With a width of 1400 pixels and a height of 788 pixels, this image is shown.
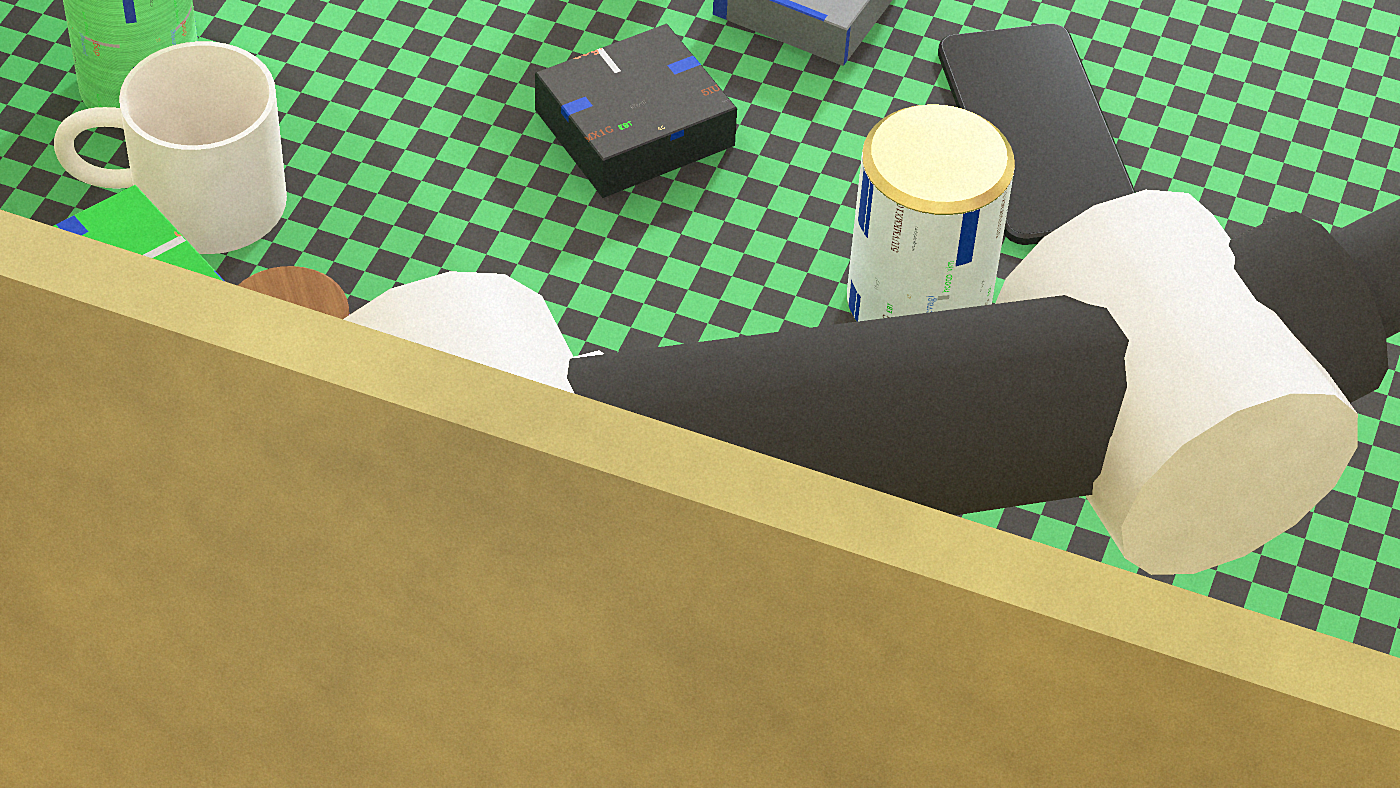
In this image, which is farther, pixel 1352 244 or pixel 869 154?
pixel 869 154

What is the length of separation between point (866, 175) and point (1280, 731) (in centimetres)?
74.5

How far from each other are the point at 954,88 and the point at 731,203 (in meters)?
0.148

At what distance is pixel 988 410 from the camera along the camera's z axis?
3.306 ft

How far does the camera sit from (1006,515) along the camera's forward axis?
1.403 m

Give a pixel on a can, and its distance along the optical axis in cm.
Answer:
(928, 213), 138.5 cm

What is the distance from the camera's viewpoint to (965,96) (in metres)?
1.577

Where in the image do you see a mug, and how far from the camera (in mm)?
[195,110], 1518 mm

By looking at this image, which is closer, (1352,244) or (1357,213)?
(1352,244)

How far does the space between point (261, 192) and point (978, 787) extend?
2.685ft

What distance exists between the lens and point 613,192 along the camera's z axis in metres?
1.530

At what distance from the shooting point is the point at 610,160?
1.510 meters

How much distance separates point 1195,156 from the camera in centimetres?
156.5

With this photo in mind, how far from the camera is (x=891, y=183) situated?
1.391 m

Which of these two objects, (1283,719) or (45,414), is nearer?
(1283,719)

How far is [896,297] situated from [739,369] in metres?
0.453

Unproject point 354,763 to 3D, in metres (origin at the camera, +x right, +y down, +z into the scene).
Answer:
(-0.102, 0.109, 0.857)

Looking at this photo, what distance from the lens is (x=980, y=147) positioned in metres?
1.408

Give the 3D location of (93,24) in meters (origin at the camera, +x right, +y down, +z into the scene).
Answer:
(-0.311, -0.190, 1.492)
